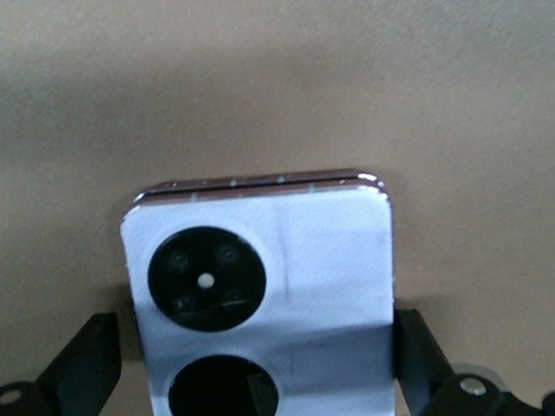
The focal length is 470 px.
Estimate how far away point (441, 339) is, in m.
0.151
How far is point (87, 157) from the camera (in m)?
0.134
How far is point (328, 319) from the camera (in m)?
0.130
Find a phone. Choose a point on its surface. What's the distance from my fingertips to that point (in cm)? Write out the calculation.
Where the fingertips would meet: at (257, 318), depth ≈ 16.4 cm
Phone: at (262, 273), depth ≈ 12.5 cm
Forward = object depth − fingertip depth = 12.5 − 16.4 = -3.9 cm
Right of the fingertips ≈ 0.4 cm
Down from the fingertips ≈ -2.6 cm
Distance = √(forward² + right² + down²) = √((-3.9)² + 0.4² + (-2.6)²) = 4.7 cm
